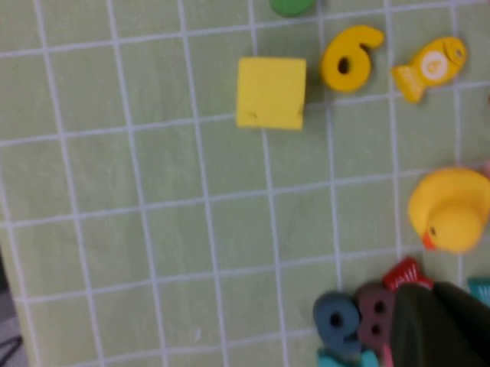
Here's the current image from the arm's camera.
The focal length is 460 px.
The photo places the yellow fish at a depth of 11 in.
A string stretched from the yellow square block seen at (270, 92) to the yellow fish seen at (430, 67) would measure 4 in.
